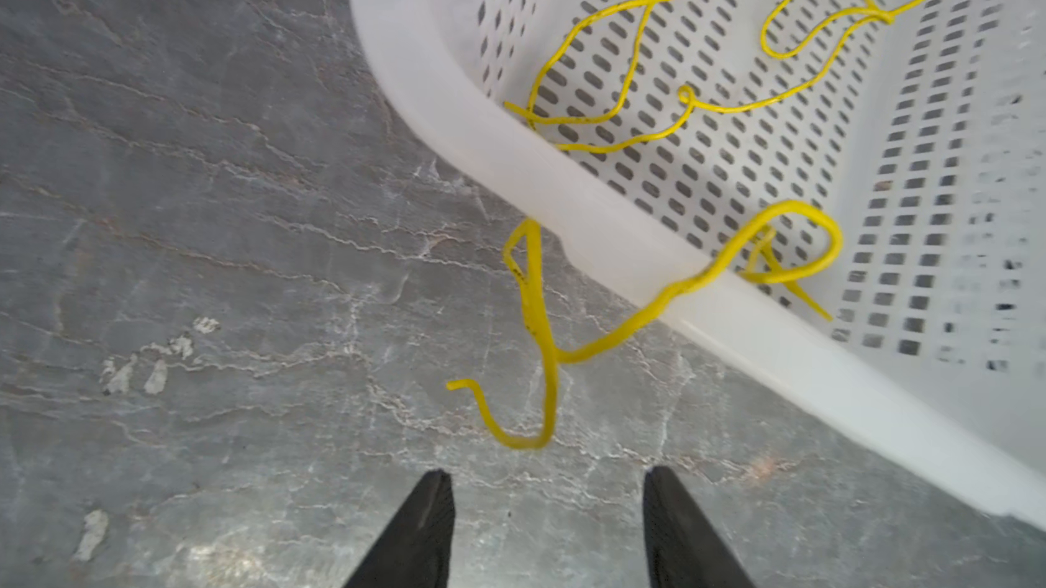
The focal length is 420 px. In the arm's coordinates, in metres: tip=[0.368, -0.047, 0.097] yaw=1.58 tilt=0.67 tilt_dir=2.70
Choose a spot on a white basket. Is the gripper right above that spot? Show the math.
White basket: pixel (958, 145)
Going straight down, the gripper lands at: (470, 415)
Error right in the picture ≈ 0.236 m
Error up in the picture ≈ 0.117 m
Picture right, in the arm's axes = (cos(yaw), sin(yaw)) = (cos(1.58), sin(1.58)) = (-0.009, 1.000)
Picture up, in the arm's axes = (-sin(yaw), cos(yaw)) = (-1.000, -0.009)
Move = error right * picture right + error up * picture up = 0.236 * (-0.009, 1.000) + 0.117 * (-1.000, -0.009) = (-0.119, 0.235) m
New position = tip + move = (0.368, -0.047) + (-0.119, 0.235) = (0.249, 0.188) m
Distance to move = sqrt((-0.119)^2 + 0.235^2) = 0.263 m
Lined up (within 0.02 m)? 0.263 >= 0.02, so no
